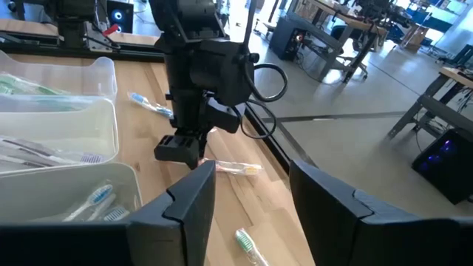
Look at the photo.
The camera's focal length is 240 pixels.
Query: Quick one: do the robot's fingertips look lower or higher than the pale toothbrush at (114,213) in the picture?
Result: higher
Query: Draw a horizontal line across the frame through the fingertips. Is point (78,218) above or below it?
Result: below
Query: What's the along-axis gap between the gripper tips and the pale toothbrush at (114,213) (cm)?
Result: 14.9
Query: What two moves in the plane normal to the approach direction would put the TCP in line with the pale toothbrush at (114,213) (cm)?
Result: left: 16.3, then down: 14.8
